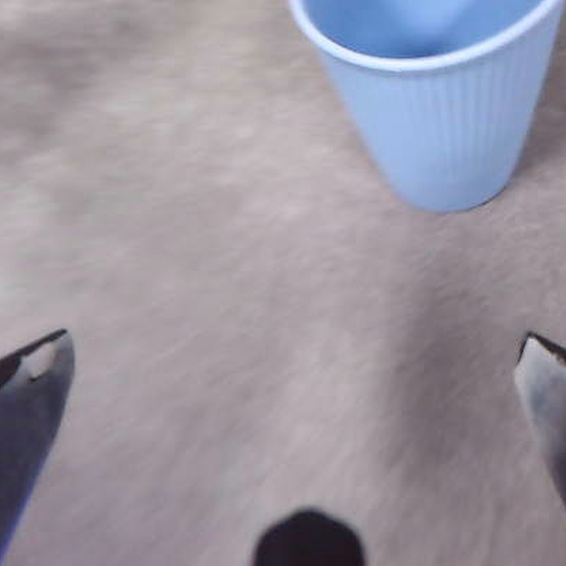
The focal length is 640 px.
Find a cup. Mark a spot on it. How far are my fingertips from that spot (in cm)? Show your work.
Where the fingertips would meet: at (298, 346), depth ~ 13.4 cm
Cup: at (443, 71), depth ~ 17.2 cm
Ahead = object depth - fingertip depth = 17.2 - 13.4 = 3.8 cm
Right of the fingertips ~ 3.9 cm
Down from the fingertips ~ -6.7 cm
Straight-line distance = sqrt(ahead**2 + right**2 + down**2) = sqrt(3.8**2 + 3.9**2 + (-6.7)**2) = 8.6 cm
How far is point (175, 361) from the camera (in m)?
0.266
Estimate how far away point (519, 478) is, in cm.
21.5
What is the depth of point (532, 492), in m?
0.212
